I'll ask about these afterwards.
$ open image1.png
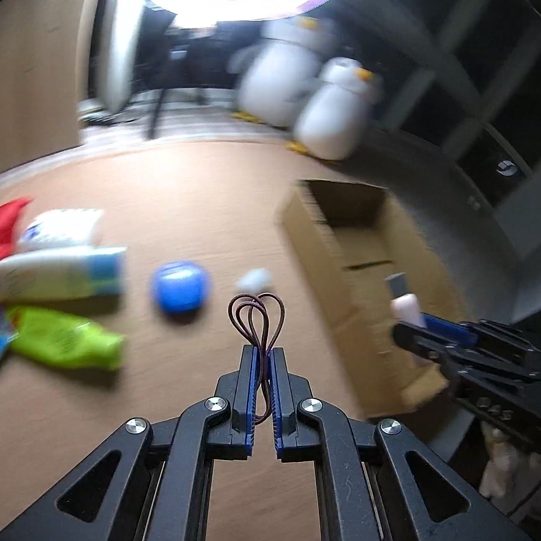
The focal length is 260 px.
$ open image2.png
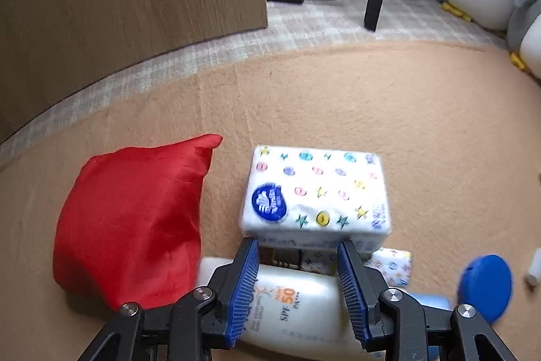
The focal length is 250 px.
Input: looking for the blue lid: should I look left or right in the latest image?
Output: right
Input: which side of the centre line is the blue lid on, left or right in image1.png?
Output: left
